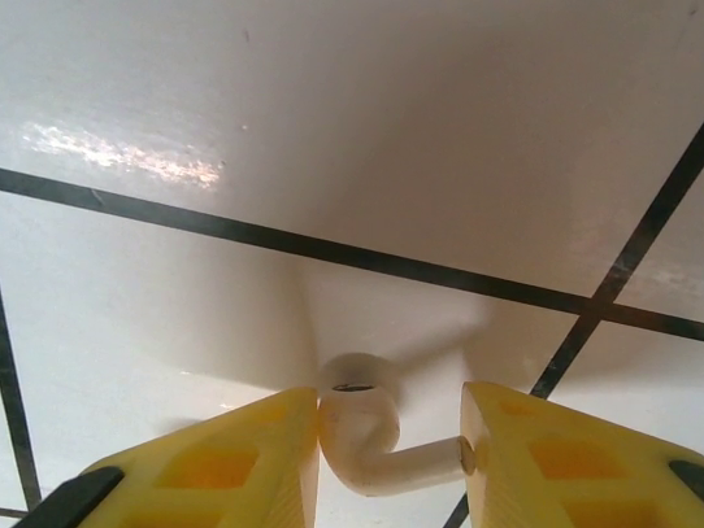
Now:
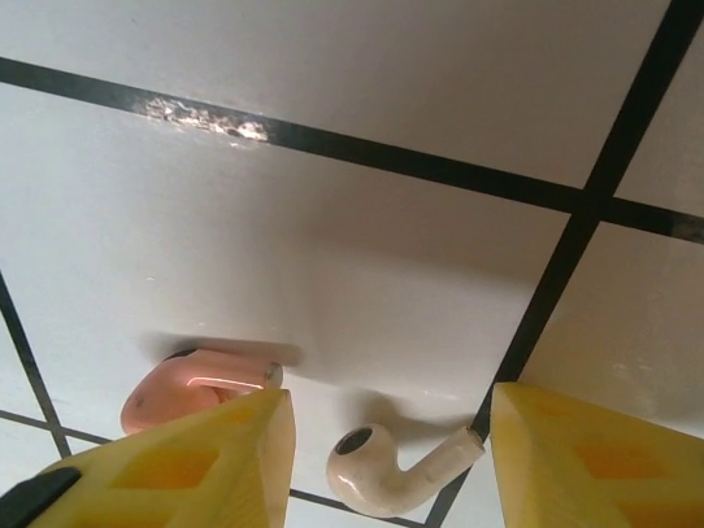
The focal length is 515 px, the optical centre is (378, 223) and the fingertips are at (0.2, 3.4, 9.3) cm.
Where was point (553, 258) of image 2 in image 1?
[561, 348]
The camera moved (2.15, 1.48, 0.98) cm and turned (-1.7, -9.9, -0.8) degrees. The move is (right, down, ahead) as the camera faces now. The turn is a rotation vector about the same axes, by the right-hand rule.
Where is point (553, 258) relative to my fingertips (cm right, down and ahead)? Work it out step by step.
Match in image 1: (561, 348)
Lens distortion: small
Corrected for the turn = (561, 348) rotated by (1.7, 9.9, 0.8) degrees = (665, 345)
Shift in x = 665 - 553 = 112 px
Pixels from centre = 665 - 378 = 287 px
Depth = (focal length · move right - pixels from centre · move ahead) / shift = (515 · 2.15 - 287 · 0.98) / 112 = (1107.25 - 281.26) / 112 = 825.99 / 112 = 7.4 cm
Right of the camera = (x - centre x) · depth / focal length = (553 - 378) · 7.4 / 515 = 2.5 cm
Down from the camera = (y - centre y) · depth / focal length = (258 - 223) · 7.4 / 515 = 0.5 cm
Offset = (right, down, depth) - fingertips = (2.5, 0.5, 7.4) - (0.2, 3.4, 9.3) = (2.3, -2.9, -1.9) cm
Would closing now pinch that exact spot? no
